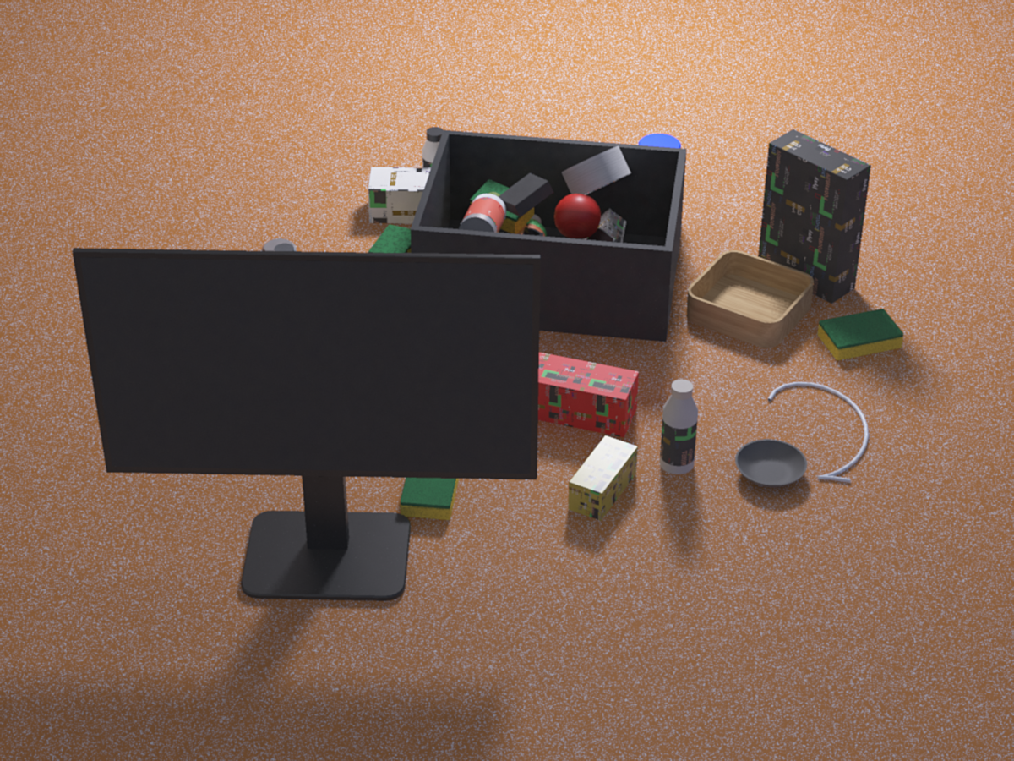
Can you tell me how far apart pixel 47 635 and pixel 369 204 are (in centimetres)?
104.5

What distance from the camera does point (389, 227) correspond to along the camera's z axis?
3315mm

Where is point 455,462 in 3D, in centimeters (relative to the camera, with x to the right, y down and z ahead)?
(-6.7, 10.6, 262.4)

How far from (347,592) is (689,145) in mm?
1282

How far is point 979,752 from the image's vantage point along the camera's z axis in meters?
2.463

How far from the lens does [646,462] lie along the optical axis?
2.898 metres

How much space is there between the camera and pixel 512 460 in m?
2.620

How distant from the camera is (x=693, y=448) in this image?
112.72 inches

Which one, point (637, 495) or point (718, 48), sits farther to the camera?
point (718, 48)

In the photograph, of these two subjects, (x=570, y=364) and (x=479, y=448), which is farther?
(x=570, y=364)

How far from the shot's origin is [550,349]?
3113mm

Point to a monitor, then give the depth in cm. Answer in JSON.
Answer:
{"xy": [315, 387], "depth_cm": 255.4}

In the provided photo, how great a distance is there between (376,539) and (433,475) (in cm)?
16.8

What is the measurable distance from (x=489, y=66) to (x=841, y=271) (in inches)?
37.46

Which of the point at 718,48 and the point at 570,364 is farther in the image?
the point at 718,48

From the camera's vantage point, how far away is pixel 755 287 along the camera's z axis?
3.243 metres

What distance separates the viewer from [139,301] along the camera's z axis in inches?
97.56

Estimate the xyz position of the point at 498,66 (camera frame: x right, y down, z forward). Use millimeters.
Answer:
(-17, -597, 3825)
